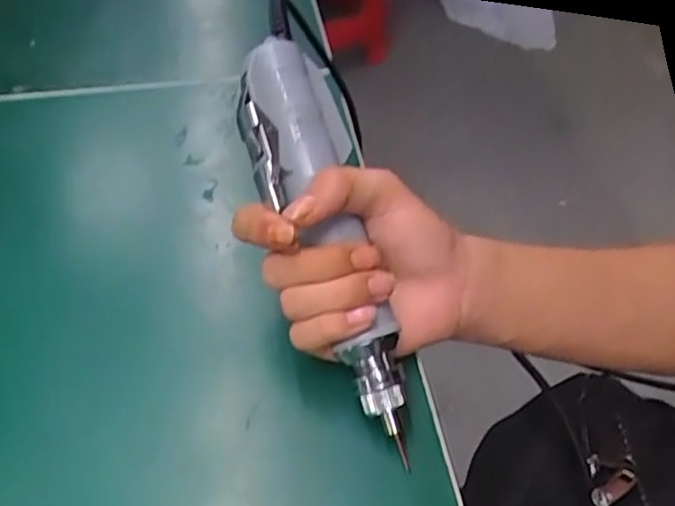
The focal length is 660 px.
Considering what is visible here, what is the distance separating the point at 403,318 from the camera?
329mm

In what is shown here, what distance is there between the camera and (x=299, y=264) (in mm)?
296

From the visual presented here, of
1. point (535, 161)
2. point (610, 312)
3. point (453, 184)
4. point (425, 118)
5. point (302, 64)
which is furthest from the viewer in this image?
point (535, 161)

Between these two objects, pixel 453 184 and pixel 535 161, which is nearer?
pixel 453 184

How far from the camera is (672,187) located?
1.573m

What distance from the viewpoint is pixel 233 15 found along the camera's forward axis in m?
0.530

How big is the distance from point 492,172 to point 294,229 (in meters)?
1.060

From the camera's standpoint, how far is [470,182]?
1251 millimetres

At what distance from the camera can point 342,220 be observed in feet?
1.008

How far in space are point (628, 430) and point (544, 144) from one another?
1044 millimetres

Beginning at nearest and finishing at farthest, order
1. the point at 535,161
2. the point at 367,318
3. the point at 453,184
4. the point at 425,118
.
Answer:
the point at 367,318 < the point at 425,118 < the point at 453,184 < the point at 535,161

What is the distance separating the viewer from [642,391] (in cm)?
50.8

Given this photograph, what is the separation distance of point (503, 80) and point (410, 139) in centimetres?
28.1

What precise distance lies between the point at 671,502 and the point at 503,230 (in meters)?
0.964

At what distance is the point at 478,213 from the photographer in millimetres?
1290

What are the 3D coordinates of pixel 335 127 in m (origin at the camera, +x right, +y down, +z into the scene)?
(-0.001, -0.070, 0.367)

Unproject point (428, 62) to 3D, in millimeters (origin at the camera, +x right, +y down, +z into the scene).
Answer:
(148, -312, 1079)

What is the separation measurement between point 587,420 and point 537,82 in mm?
1018

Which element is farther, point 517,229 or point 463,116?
point 517,229

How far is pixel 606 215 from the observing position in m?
1.485

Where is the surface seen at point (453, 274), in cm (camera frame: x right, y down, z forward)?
(5.9, 1.1, 33.7)

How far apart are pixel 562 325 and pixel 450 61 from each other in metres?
0.836

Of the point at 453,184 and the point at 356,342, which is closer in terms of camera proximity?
the point at 356,342
